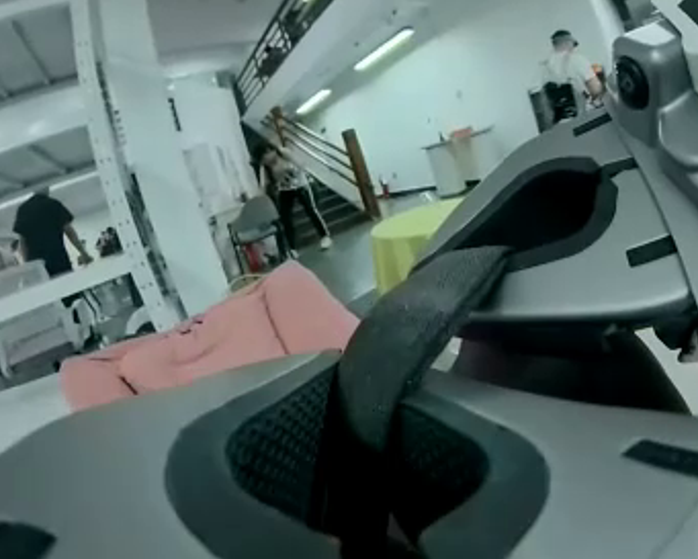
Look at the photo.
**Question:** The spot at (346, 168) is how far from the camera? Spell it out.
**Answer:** fourteen feet

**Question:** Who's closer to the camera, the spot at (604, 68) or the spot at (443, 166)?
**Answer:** the spot at (604, 68)

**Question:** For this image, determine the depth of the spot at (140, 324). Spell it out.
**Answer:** five feet

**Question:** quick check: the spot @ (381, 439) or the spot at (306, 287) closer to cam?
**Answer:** the spot @ (381, 439)

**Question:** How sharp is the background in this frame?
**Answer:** The background is soft and somewhat blurry, with little fine detail.

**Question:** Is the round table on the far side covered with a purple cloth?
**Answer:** No, the cloth is yellow-green.

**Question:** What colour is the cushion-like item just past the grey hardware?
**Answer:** It's pink.

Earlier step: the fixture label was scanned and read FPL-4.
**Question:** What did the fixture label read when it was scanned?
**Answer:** The fixture label read FPL-4.

